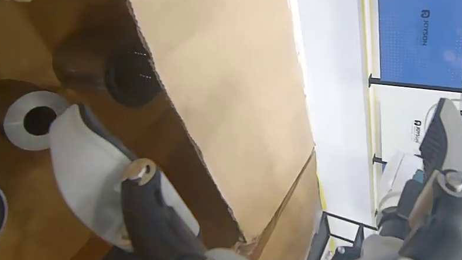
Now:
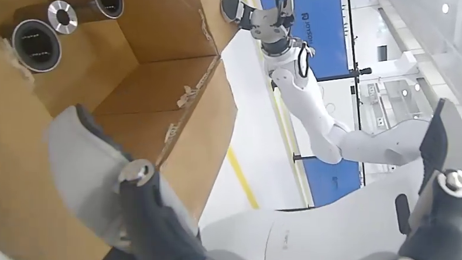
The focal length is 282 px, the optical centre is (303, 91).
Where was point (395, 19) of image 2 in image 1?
out of view
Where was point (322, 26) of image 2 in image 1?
[444, 27]
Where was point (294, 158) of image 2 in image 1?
[373, 159]
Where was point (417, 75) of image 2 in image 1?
out of view
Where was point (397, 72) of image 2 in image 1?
out of view
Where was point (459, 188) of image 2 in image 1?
on the gripper
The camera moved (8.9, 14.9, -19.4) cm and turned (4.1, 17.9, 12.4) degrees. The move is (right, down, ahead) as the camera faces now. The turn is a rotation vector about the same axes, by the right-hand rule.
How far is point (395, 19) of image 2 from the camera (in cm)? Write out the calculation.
In image 1: out of view, so can't triangulate
Estimated depth ~ 755.8 cm
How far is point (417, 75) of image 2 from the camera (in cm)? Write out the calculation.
In image 1: out of view, so can't triangulate
Estimated depth ~ 714.0 cm
